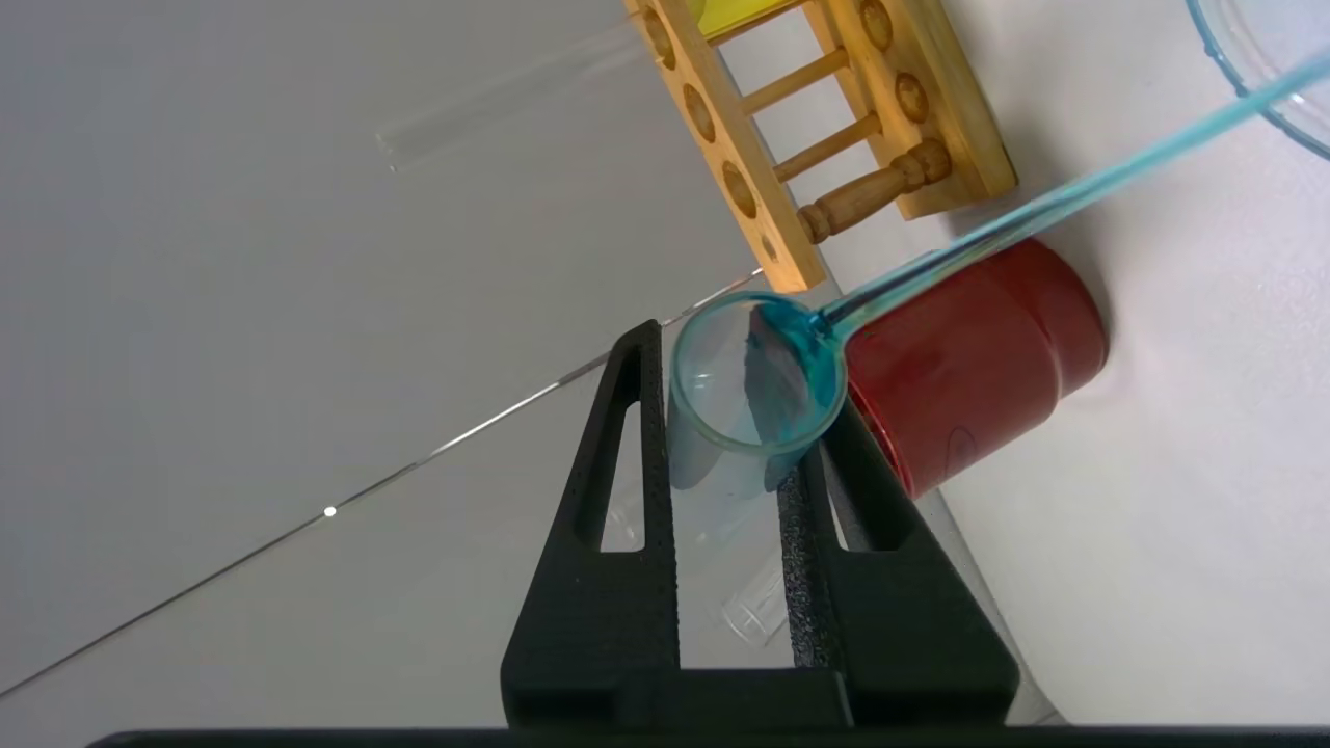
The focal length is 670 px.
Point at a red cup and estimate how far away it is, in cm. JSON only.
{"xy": [967, 362], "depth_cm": 22.9}
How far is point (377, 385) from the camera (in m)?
0.432
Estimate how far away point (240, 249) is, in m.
0.410
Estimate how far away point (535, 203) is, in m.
0.434
